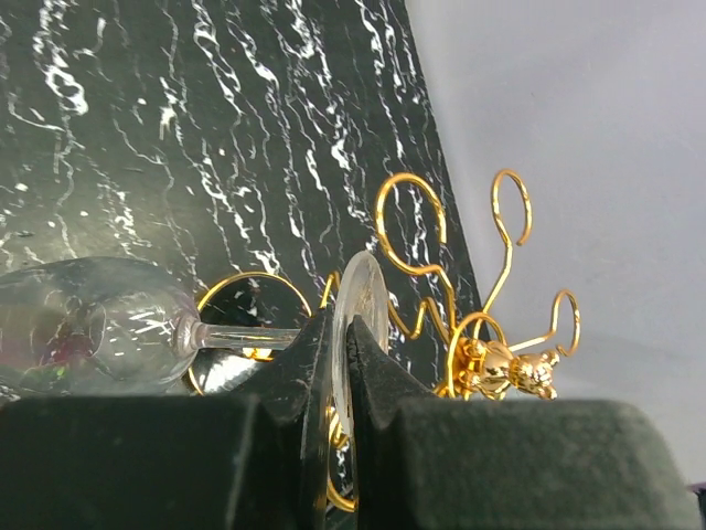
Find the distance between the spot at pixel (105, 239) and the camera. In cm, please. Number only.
39.1
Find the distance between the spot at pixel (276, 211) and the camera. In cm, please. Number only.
51.5
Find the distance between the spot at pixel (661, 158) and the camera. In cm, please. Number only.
55.7
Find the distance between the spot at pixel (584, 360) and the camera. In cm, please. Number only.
73.0
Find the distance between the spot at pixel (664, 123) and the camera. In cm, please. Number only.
54.5
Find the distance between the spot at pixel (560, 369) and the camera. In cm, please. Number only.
76.9
